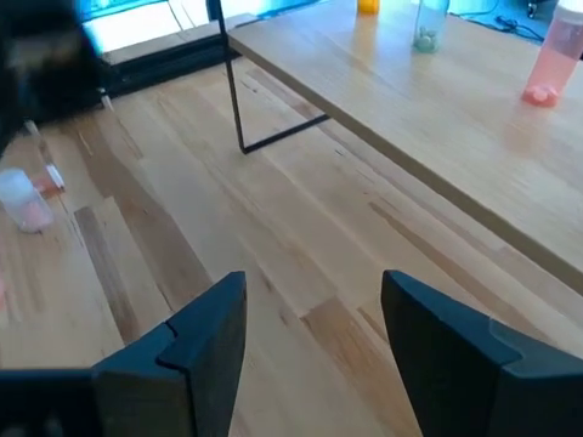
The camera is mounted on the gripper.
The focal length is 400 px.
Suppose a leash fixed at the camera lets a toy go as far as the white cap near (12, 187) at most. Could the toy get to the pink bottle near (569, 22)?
Yes

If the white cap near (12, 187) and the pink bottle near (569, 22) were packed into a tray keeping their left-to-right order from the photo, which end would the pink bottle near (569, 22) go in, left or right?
Right

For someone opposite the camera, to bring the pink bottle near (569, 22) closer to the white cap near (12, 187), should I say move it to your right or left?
Right

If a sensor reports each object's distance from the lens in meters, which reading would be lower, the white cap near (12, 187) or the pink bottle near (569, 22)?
The pink bottle

